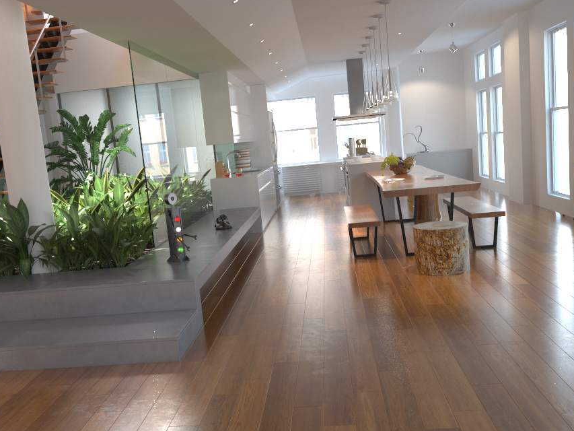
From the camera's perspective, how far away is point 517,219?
297 inches

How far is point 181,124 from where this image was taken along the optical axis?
23.0 feet

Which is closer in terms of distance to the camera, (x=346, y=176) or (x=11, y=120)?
(x=11, y=120)

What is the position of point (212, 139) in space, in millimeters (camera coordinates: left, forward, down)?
(1043, 8330, -1055)

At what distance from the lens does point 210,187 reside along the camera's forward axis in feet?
27.6

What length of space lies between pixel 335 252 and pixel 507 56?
4679 mm

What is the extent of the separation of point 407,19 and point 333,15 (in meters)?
1.17

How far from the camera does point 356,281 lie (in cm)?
516

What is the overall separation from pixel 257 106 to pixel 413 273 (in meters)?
6.20

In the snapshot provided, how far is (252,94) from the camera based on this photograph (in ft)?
35.0

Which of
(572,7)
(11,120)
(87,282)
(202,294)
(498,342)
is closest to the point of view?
(498,342)

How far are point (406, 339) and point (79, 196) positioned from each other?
3.57 metres

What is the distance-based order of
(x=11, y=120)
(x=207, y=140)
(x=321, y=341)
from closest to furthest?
(x=321, y=341) < (x=11, y=120) < (x=207, y=140)

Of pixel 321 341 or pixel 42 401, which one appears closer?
pixel 42 401

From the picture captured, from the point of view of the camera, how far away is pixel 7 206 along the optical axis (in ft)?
15.0

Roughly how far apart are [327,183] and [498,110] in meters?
4.12

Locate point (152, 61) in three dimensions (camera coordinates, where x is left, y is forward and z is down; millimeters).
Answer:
(1358, 6029, -1549)

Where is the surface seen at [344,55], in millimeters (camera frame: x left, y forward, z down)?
(-946, 9889, -2617)

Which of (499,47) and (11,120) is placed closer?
(11,120)

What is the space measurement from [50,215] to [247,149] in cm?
544

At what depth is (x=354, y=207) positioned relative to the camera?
7.20m

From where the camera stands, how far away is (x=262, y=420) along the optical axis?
107 inches

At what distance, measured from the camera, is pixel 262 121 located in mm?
10735
